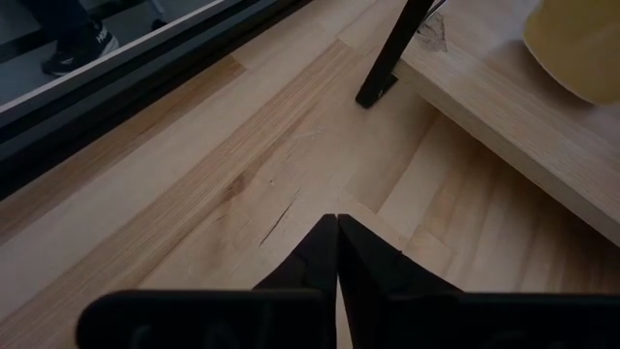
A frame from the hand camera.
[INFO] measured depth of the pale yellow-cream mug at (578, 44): 16.8 centimeters.
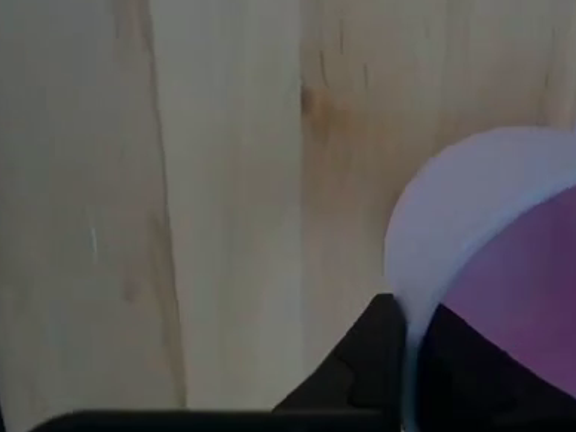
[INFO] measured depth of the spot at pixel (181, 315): 18.7 centimeters.
